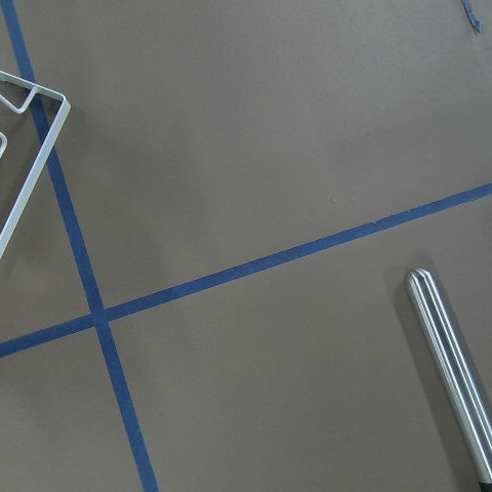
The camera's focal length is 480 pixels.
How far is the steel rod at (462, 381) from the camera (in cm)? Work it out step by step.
Physical span: about 2.6 cm
Edges: (445, 388), (475, 377)
Span in the image = sqrt((475 - 445)^2 + (388 - 377)^2) = 32 px
Depth = focal length * physical span / span in the image = 480 * 2.6 / 32 = 39.0 cm
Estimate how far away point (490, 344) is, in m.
0.409
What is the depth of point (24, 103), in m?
0.382
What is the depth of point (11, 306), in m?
0.357
